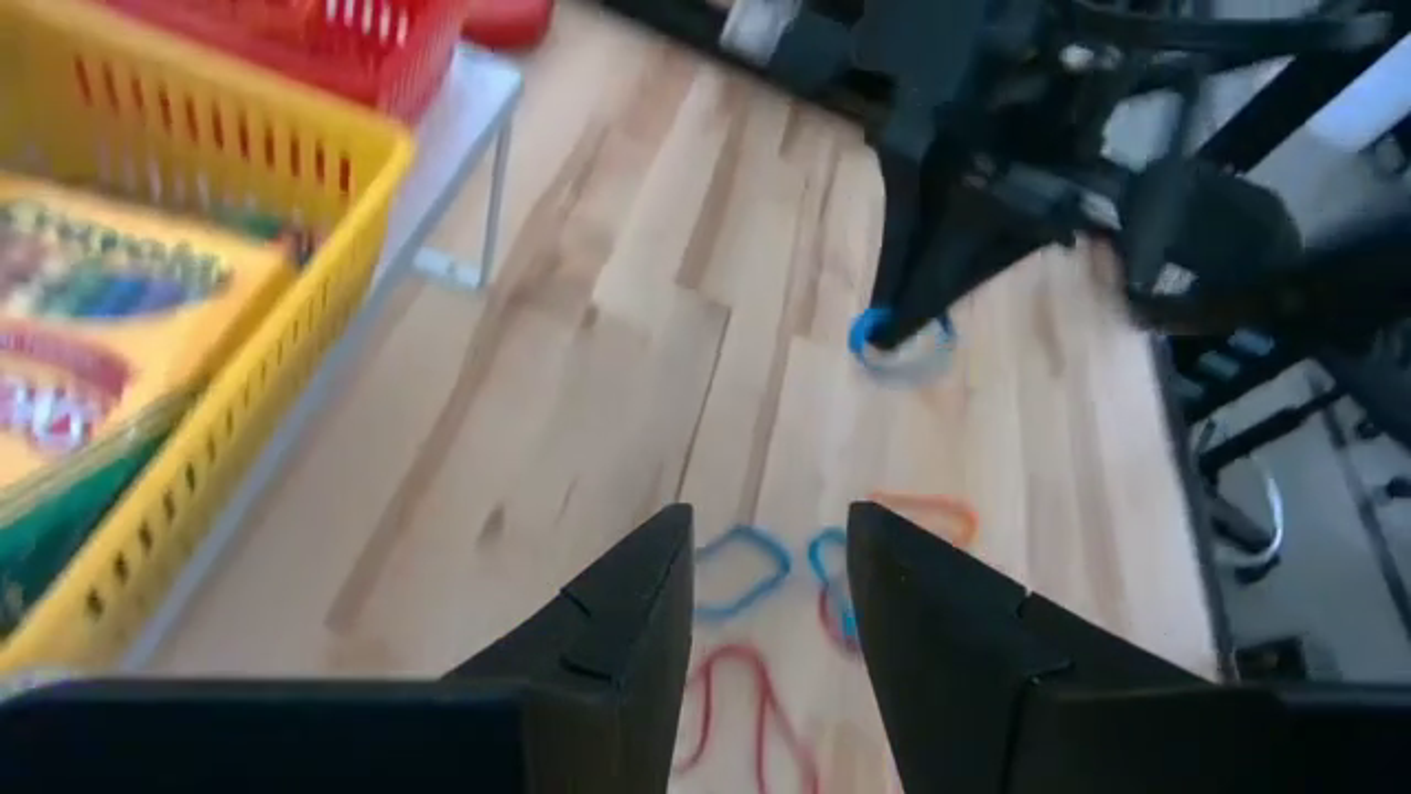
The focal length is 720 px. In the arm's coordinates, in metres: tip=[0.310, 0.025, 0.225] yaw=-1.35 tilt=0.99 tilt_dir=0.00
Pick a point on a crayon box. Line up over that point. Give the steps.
Crayon box: at (111, 265)
Spot straight below the gripper: (556, 760)
Error right in the picture ≈ -0.140 m
Error up in the picture ≈ 0.075 m
Picture right, in the arm's axes = (cos(yaw), sin(yaw)) = (cos(-1.35), sin(-1.35)) = (0.219, -0.976)
Picture up, in the arm's axes = (-sin(yaw), cos(yaw)) = (0.976, 0.219)
Move = error right × picture right + error up × picture up = -0.140 × (0.219, -0.976) + 0.075 × (0.976, 0.219) = (0.043, 0.153) m
Goal = tip + move = (0.310, 0.025) + (0.043, 0.153) = (0.353, 0.178) m
Distance to move = √(0.043² + 0.153²) = 0.159 m
Lined up already (within 0.02 m)? 0.159 ≥ 0.02, so no
